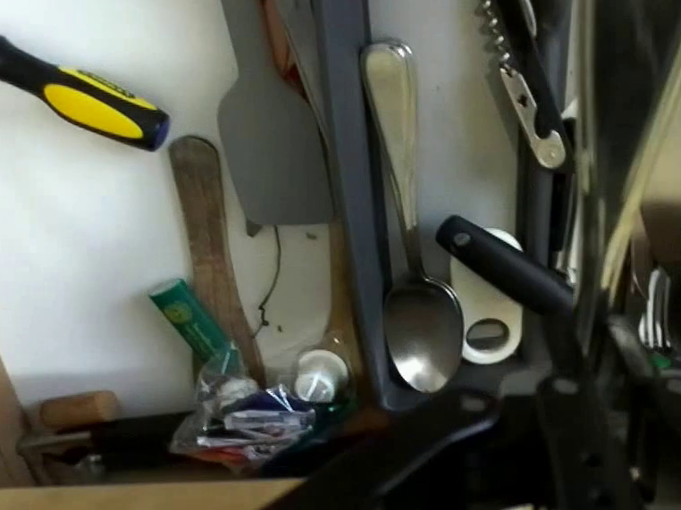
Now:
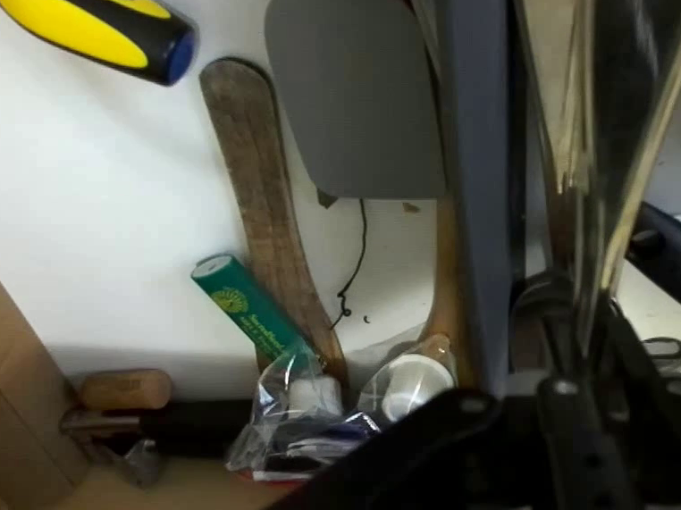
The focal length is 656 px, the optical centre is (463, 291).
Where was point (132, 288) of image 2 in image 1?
[96, 314]
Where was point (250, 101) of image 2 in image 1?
[203, 164]
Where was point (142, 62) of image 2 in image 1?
[140, 136]
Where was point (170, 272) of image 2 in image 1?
[127, 297]
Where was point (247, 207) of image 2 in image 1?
[194, 240]
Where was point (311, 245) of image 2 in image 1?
[239, 268]
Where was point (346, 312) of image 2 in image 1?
[264, 322]
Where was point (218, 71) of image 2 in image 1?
[182, 144]
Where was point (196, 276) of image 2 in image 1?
[152, 294]
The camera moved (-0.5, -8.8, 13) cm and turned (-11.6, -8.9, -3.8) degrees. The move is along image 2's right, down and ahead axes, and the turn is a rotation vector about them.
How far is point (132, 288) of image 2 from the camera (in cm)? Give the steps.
Same point in image 1: (96, 314)
Lens distortion: small
Corrected for the turn = (96, 314) rotated by (11.6, 8.9, 3.8) degrees = (219, 163)
Disparity in y = 163 - 288 = -125 px
Pixels from centre = 163 - 291 = -128 px
Depth = (focal length * move down - pixels from centre * move ahead) / disparity = (656 * (-8.8) - (-128) * 13) / (-125) = (-5772.8 - (-1664)) / (-125) = -4108.8 / (-125) = 32.9 cm
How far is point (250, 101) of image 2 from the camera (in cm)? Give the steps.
Same point in image 1: (203, 164)
Lens distortion: small
Corrected for the turn = (203, 164) rotated by (11.6, 8.9, 3.8) degrees = (316, 14)
Disparity in y = 14 - 101 = -87 px
Pixels from centre = 14 - 291 = -277 px
Depth = (focal length * move down - pixels from centre * move ahead) / disparity = (656 * (-8.8) - (-277) * 13) / (-87) = (-5772.8 - (-3601)) / (-87) = -2171.8 / (-87) = 25.0 cm
